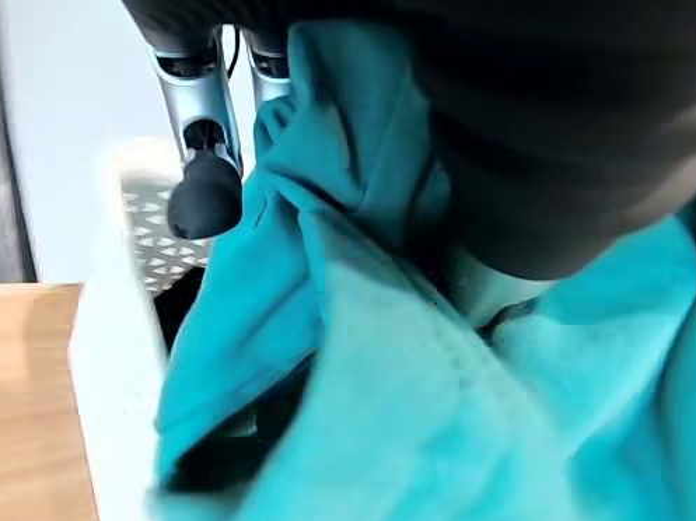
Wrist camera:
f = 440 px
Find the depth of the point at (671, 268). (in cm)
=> 9.0 centimeters.
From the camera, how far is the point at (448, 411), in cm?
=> 6.9 centimeters.
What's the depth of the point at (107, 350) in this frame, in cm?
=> 18.4 centimeters.
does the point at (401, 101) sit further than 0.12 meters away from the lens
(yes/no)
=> No.
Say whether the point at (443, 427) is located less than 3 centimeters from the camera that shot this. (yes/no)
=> No.
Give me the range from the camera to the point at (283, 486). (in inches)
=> 2.7 inches.
